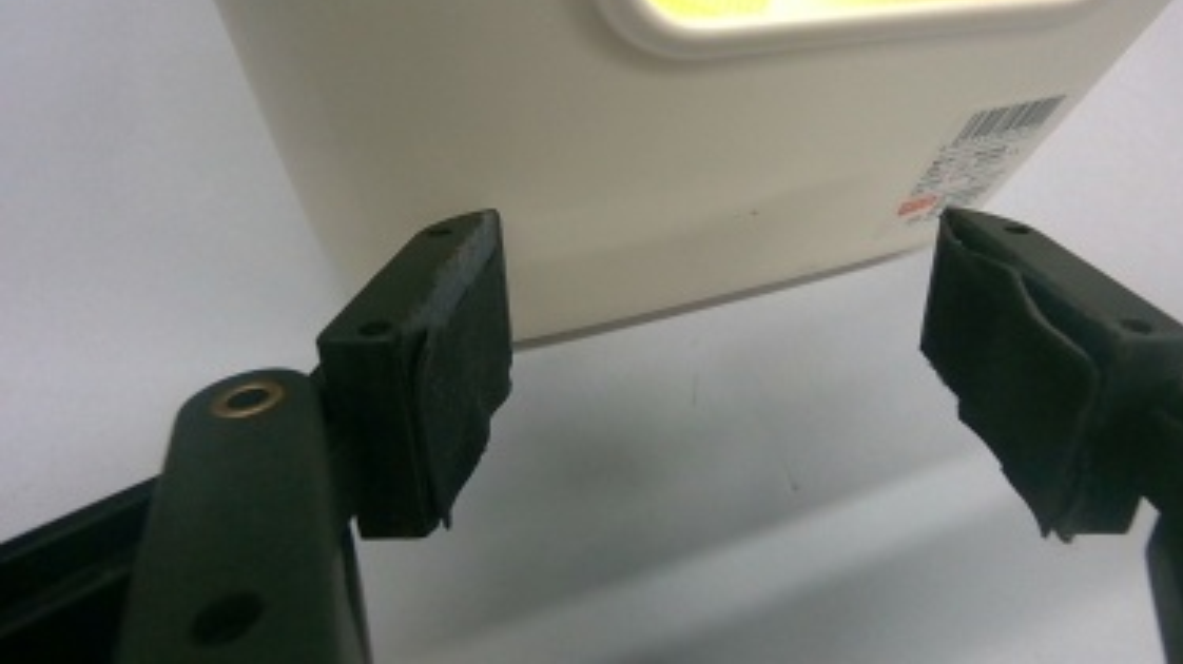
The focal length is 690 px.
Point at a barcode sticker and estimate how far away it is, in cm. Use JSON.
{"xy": [975, 162], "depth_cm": 14.3}
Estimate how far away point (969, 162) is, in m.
0.142
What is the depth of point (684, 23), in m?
0.082
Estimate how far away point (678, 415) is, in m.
0.150
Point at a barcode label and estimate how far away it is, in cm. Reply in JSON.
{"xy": [1023, 118], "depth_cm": 13.5}
